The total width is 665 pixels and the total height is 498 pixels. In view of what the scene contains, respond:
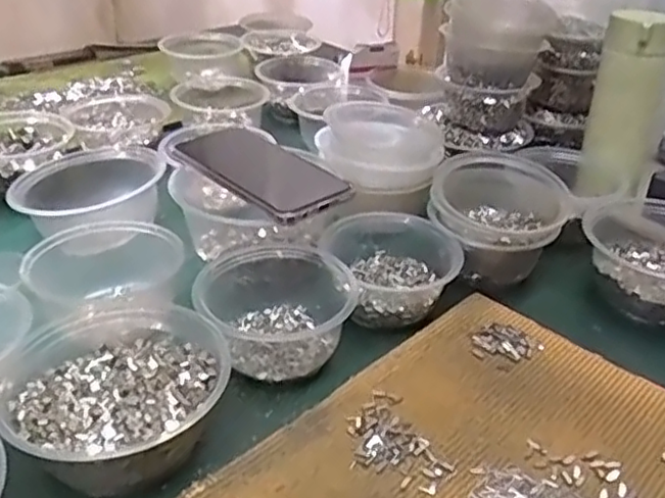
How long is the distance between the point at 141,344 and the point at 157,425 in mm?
95

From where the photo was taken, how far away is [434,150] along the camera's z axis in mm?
663

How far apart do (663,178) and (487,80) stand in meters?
0.21

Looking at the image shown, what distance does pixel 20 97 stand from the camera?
2.929ft

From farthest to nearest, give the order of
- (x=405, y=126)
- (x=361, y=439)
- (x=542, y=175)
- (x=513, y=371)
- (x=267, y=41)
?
1. (x=267, y=41)
2. (x=405, y=126)
3. (x=542, y=175)
4. (x=513, y=371)
5. (x=361, y=439)

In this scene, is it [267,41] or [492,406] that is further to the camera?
[267,41]

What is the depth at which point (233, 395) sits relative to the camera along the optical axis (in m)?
0.48

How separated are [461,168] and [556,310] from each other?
155mm

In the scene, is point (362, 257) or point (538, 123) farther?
point (538, 123)

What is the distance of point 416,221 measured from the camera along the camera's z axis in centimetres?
59.0

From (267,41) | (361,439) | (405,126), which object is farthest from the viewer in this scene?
(267,41)

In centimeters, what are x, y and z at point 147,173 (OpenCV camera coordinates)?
(-18.3, -7.4, 68.9)

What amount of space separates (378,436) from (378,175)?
25.8 centimetres

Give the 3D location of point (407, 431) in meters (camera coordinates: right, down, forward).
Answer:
(0.048, 0.117, 0.447)

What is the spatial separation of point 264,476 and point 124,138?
479 millimetres

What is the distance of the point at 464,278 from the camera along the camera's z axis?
59.8 cm

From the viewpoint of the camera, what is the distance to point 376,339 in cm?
55.0

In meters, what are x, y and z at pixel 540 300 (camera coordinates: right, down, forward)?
(0.189, 0.047, 0.623)

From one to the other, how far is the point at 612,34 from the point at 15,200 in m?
0.58

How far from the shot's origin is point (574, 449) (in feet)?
1.43

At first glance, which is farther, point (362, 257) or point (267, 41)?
point (267, 41)

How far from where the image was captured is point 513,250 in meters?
0.56

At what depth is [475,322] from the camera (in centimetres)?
54.5
